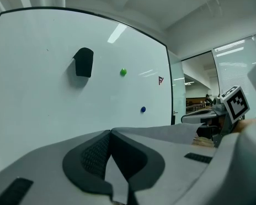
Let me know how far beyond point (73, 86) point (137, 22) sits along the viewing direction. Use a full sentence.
Behind point (73, 86), at a greater camera distance, sits point (137, 22), by 124.5 cm.

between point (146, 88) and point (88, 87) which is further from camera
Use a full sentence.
Of point (146, 88) and point (88, 87), the one with the larger depth is point (146, 88).

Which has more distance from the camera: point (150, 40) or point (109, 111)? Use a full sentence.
Between point (150, 40) and point (109, 111), the one that lies farther from the camera is point (150, 40).

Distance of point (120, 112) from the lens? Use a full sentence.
Point (120, 112) sits 37.7 cm from the camera.

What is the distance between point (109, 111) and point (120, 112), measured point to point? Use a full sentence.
Point (109, 111) and point (120, 112) sit about 5.9 cm from each other.

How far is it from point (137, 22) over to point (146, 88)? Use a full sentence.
The Euclidean distance from point (137, 22) to point (146, 88) measures 209.1 cm.

